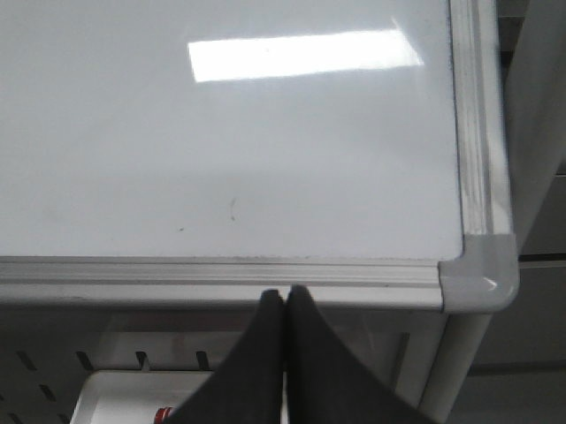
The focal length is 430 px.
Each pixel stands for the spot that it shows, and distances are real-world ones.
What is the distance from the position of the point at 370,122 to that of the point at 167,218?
98 millimetres

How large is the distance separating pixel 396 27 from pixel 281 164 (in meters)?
0.08

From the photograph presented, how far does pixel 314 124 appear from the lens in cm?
19.1

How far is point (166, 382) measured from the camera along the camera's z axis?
0.981 ft

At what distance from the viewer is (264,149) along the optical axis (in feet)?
0.62

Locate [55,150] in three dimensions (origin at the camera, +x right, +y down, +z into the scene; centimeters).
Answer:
(-10.0, -2.3, 18.9)

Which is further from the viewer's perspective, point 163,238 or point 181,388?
point 181,388

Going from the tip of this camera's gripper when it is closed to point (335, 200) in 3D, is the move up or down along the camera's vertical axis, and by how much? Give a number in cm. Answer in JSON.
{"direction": "up", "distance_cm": 3.3}

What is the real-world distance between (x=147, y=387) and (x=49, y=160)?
18.0 cm

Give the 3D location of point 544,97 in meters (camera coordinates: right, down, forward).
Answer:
(0.096, -0.039, 0.163)

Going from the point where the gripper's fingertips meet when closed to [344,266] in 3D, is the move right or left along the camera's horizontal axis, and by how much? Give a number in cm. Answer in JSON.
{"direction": "right", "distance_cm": 2.3}

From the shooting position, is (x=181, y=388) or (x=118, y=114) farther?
(x=181, y=388)

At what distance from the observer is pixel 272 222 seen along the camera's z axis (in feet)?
0.60

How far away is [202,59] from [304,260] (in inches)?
3.97

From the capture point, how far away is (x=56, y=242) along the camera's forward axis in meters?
0.18

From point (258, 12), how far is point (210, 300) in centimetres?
13.0

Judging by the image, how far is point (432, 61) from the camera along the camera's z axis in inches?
7.65

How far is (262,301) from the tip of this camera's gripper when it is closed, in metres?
0.02

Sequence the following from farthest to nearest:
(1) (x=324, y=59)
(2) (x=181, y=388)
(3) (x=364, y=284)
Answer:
(2) (x=181, y=388)
(1) (x=324, y=59)
(3) (x=364, y=284)

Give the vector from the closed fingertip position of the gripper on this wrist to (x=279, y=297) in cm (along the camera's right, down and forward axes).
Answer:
(-0.2, -0.8, -1.0)

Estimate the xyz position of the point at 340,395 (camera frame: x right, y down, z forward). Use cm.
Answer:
(0.8, 3.0, 6.8)

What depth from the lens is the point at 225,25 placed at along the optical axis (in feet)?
0.65

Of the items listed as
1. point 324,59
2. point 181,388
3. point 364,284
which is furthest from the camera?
point 181,388

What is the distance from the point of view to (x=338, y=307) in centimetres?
17.6

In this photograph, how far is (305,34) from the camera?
0.20 meters

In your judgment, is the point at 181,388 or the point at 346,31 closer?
the point at 346,31

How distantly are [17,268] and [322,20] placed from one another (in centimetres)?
16.8
